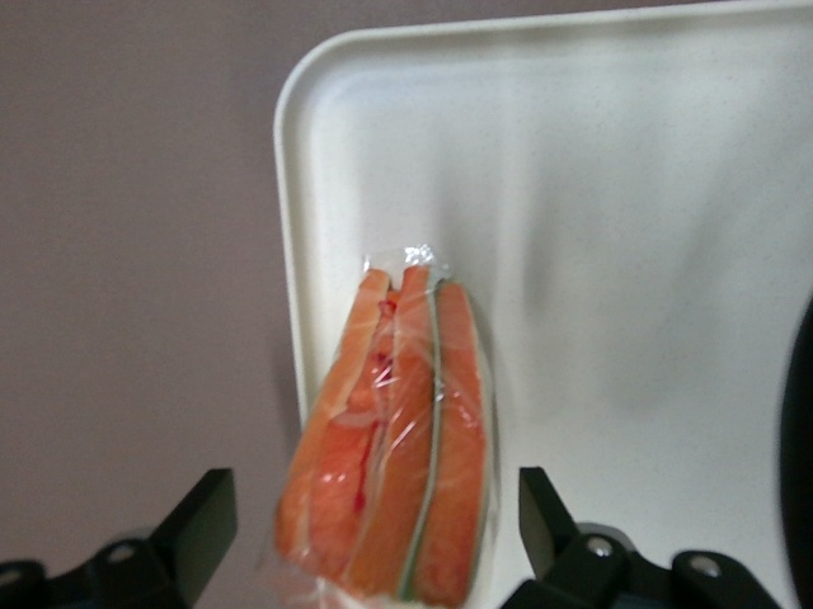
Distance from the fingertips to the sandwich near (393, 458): 3 cm.
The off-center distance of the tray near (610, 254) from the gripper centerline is 8 cm to the right.
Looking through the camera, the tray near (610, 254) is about 18 cm away.
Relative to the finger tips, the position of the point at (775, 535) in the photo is lower.
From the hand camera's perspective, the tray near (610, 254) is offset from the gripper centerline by 7 cm up.
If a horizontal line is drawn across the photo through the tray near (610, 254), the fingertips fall below it.
